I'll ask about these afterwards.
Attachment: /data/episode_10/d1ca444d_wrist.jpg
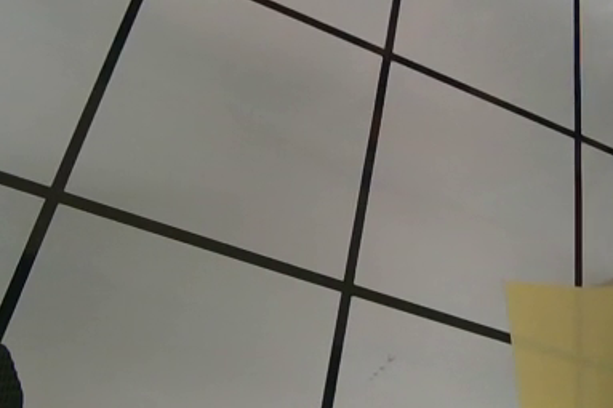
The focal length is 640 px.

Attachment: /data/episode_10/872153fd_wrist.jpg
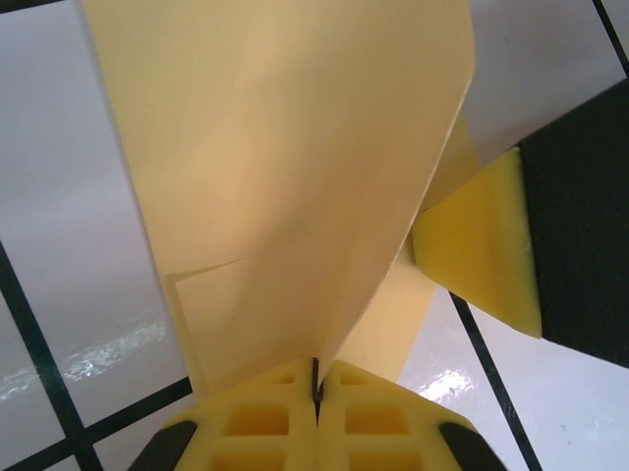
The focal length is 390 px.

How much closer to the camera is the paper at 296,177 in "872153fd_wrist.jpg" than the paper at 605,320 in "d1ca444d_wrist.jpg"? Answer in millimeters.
149 mm

